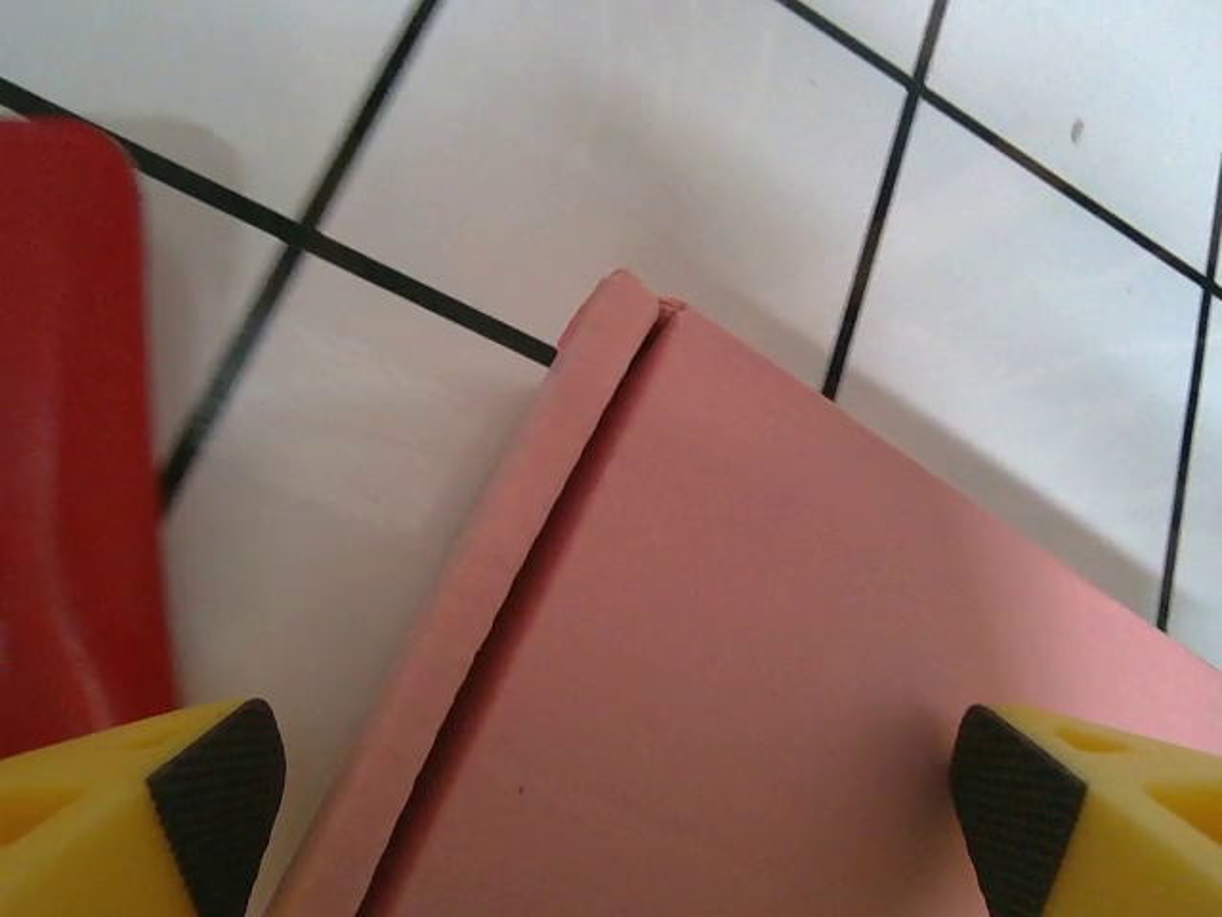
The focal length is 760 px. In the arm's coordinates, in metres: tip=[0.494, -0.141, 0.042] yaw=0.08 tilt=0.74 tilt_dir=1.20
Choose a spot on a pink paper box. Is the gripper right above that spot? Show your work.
Pink paper box: pixel (715, 629)
Where the gripper would land: (618, 737)
Error right in the picture ≈ 0.012 m
Error up in the picture ≈ 0.013 m
Picture right, in the arm's axes = (cos(yaw), sin(yaw)) = (cos(0.08), sin(0.08)) = (0.997, 0.080)
Picture up, in the arm's axes = (-sin(yaw), cos(yaw)) = (-0.080, 0.997)
Move = error right × picture right + error up × picture up = 0.012 × (0.997, 0.080) + 0.013 × (-0.080, 0.997) = (0.011, 0.014) m
Goal = tip + move = (0.494, -0.141) + (0.011, 0.014) = (0.505, -0.127) m
Distance to move = √(0.011² + 0.014²) = 0.018 m
Lined up (within 0.02 m)? 0.018 < 0.02, so yes
